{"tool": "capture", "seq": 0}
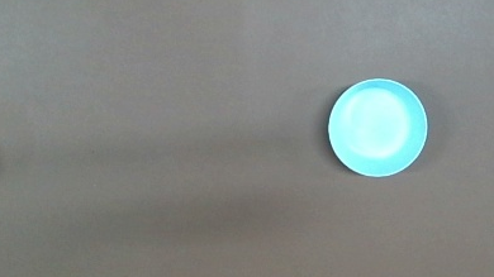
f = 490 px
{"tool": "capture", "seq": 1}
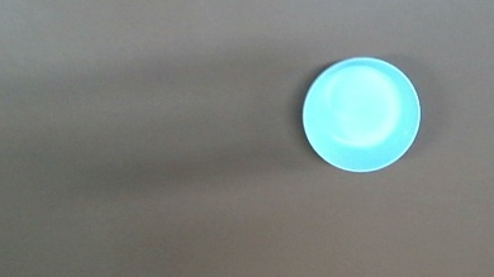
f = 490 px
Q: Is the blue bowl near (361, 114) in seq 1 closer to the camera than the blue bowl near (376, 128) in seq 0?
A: Yes
